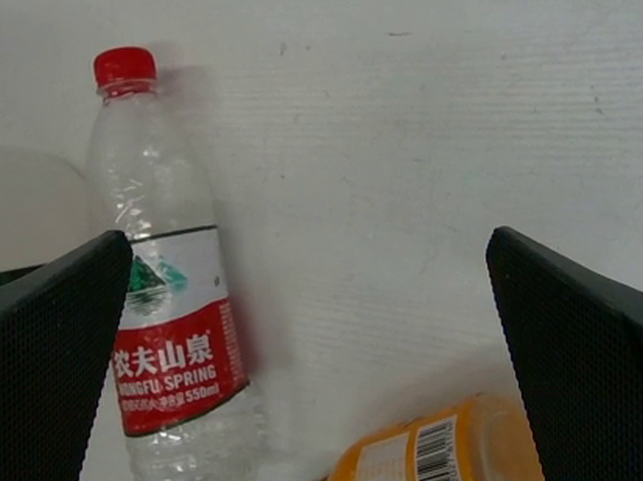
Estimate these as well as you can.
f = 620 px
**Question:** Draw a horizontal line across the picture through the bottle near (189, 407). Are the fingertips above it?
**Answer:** Yes

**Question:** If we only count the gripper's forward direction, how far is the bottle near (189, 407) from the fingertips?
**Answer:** 0.008 m

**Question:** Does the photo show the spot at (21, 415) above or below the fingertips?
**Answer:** Below

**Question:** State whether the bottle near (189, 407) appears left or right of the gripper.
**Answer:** Left

